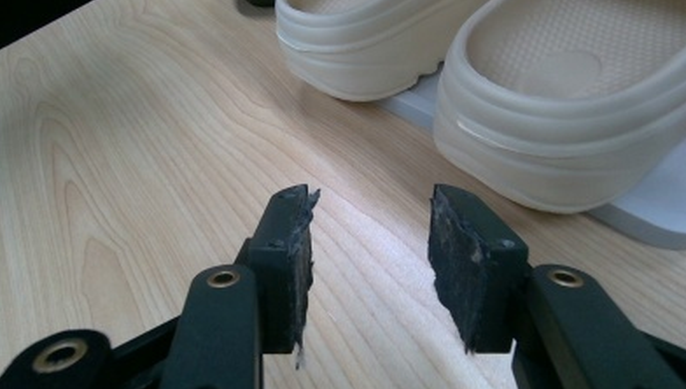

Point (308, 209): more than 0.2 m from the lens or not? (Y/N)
N
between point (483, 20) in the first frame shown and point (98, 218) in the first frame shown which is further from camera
Point (98, 218) in the first frame shown is deeper.
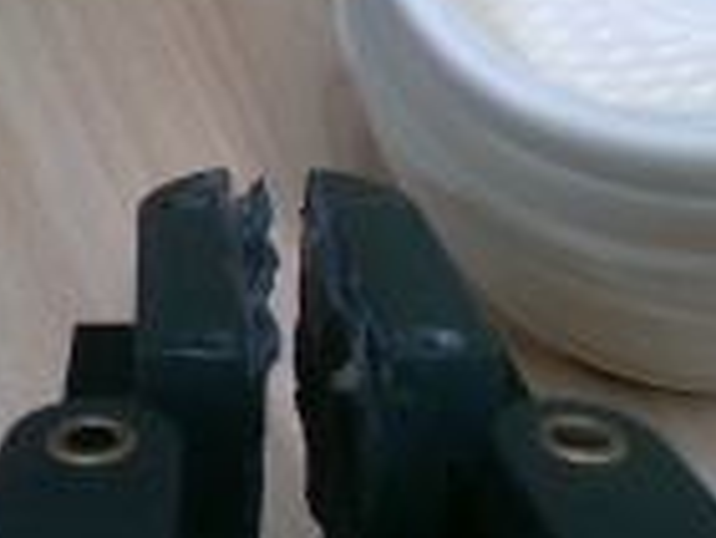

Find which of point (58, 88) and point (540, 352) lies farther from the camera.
That's point (58, 88).
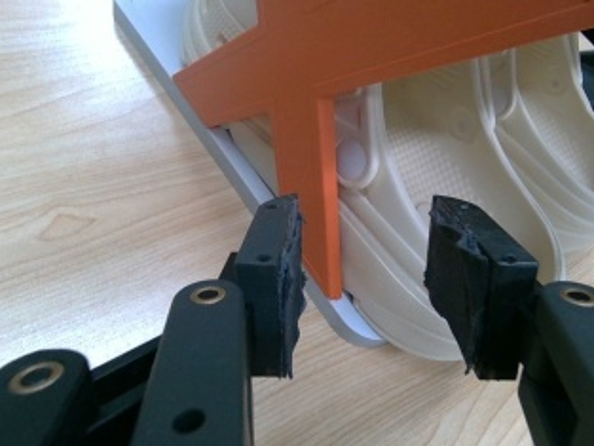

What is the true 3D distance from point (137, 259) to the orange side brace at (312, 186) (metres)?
0.084 m or so.
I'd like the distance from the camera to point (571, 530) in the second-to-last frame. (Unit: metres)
The depth is 0.064 m.
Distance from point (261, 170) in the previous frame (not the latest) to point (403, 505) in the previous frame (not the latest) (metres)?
Looks like 0.091 m.
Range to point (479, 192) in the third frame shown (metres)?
I'd estimate 0.197 m.
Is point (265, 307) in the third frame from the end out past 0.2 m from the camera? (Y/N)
N
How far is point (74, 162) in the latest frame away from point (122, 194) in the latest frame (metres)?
0.027 m
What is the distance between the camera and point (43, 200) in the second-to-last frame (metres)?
Roughly 0.162 m from the viewpoint.
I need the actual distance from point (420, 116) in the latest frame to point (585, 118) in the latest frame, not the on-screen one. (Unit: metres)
They're about 0.116 m apart.
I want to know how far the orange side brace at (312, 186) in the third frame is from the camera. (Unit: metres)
Roughly 0.163 m.
